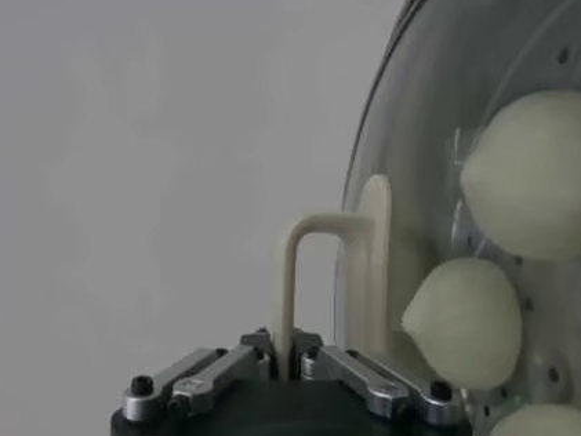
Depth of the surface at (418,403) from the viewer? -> approximately 0.155 m
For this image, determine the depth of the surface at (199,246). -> approximately 0.495 m
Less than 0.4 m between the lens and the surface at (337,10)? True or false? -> false
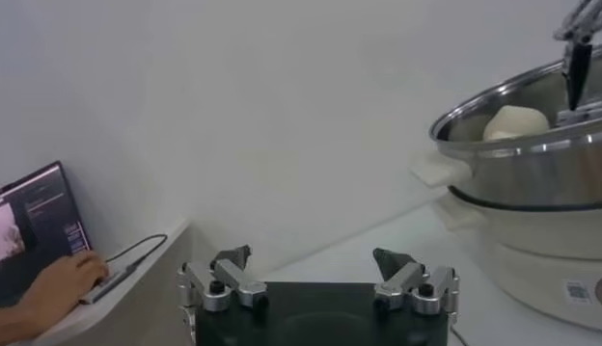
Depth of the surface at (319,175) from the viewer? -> approximately 0.706 m
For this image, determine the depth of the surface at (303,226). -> approximately 0.735 m
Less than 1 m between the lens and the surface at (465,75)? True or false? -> true
